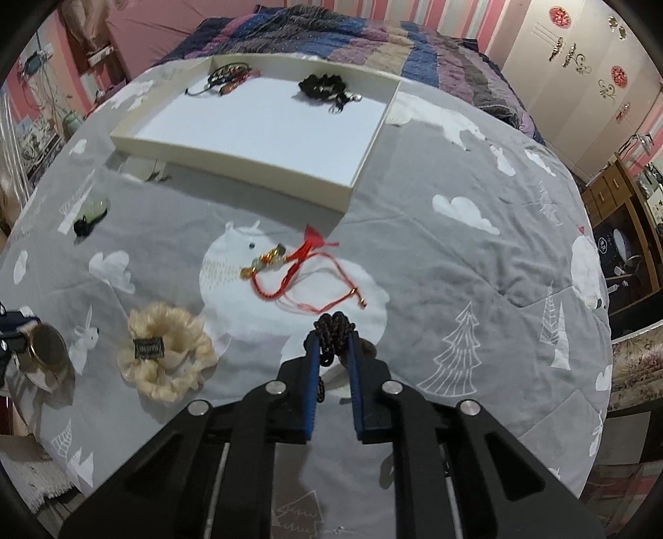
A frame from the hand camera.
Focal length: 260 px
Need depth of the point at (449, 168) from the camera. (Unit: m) 0.257 meters
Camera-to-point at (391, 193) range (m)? 0.232 meters
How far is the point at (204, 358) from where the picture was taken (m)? 0.147 meters
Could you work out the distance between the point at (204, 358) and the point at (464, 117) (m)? 0.458 meters
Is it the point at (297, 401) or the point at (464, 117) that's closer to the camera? the point at (297, 401)
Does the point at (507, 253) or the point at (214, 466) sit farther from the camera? the point at (507, 253)
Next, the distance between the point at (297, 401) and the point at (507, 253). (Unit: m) 0.252 meters
